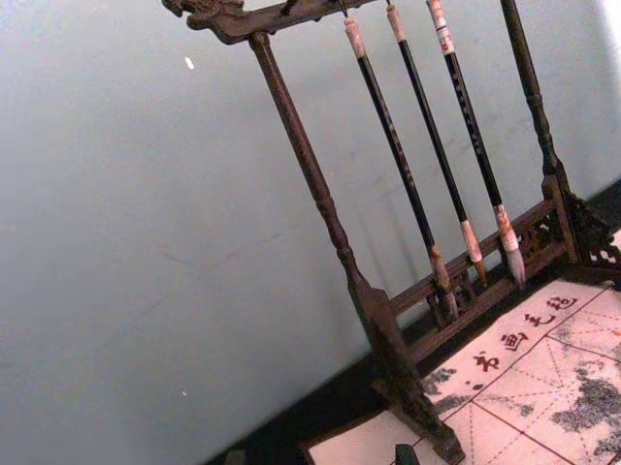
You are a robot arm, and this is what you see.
Operator: which of the surface at x=272, y=251 and the surface at x=518, y=175 does the camera see from farther away
Robot: the surface at x=518, y=175
Operator: Is the surface at x=368, y=134 in front of the surface at x=75, y=301, as seen from the camera? Write 1 for yes and 0 for no.
Robot: 0
Operator: In terms of distance from the camera, does the surface at x=152, y=355 exceed the surface at x=479, y=235? Write 1 for yes and 0 for no.
Robot: 0
